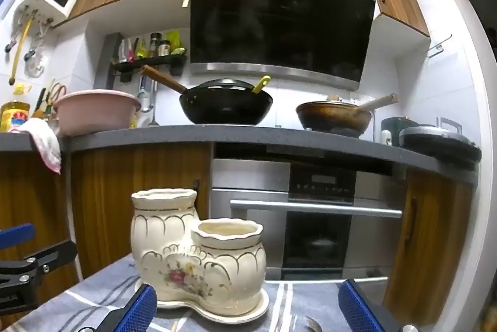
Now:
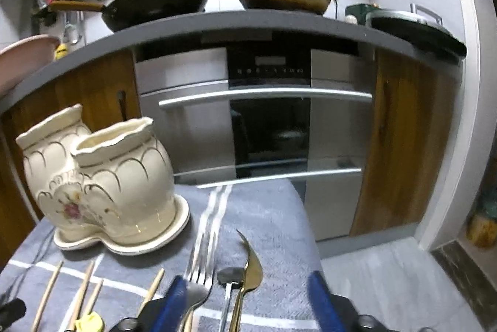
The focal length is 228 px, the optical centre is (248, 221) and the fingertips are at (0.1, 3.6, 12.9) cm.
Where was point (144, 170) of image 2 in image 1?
[256, 263]
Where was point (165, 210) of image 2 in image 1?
[256, 295]
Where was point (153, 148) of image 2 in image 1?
[261, 248]
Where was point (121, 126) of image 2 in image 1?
[228, 222]
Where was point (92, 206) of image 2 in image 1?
[207, 279]
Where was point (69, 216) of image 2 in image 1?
[170, 279]
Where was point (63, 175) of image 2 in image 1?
[179, 246]
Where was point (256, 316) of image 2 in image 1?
out of view
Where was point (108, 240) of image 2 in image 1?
[201, 308]
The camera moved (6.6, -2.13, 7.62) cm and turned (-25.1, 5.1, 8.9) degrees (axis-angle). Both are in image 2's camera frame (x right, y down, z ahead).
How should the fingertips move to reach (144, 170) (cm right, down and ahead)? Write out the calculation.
Same point in image 1: (256, 263)
Lens distortion: too large to triangulate
Depth by eye: about 16.0 cm
Right of the camera: about -8.1 cm
Down from the camera: about -3.9 cm
From the fingertips = (right, down, depth) - fingertips = (-8.1, -3.9, 16.0) - (0.1, 3.6, 12.9) = (-8.2, -7.5, 3.1) cm
Between the fingers? no
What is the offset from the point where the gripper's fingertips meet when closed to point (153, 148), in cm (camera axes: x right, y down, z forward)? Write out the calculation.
Same point in image 1: (261, 248)
Lens distortion: too large to triangulate
Depth by eye: about 16.9 cm
Right of the camera: about -7.9 cm
Down from the camera: about -6.0 cm
From the fingertips = (right, down, depth) - fingertips = (-7.9, -6.0, 16.9) - (0.1, 3.6, 12.9) = (-8.0, -9.6, 4.0) cm
Between the fingers? no
